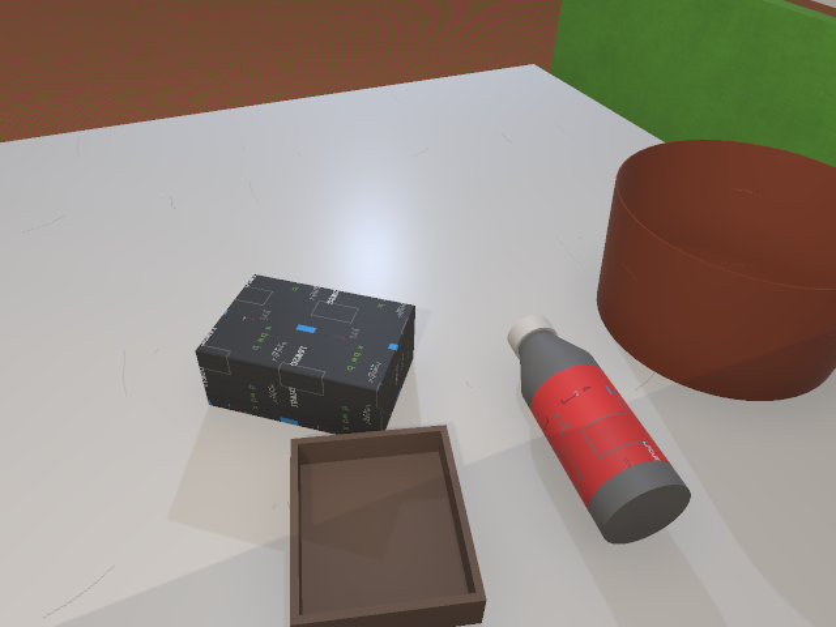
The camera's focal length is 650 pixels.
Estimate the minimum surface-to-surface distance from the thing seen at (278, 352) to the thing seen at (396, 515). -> 7mm.
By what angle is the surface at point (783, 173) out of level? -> 86°.
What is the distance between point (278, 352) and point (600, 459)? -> 187mm.
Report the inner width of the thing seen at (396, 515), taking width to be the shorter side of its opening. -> 80mm.
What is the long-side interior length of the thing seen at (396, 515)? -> 95mm.
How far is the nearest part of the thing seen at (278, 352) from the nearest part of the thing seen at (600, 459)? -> 62mm.
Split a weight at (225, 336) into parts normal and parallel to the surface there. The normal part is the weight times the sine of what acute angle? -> 90°.
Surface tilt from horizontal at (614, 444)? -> 18°.
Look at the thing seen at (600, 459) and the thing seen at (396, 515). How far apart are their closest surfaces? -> 54mm.
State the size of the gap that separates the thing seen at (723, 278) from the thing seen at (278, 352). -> 142mm.
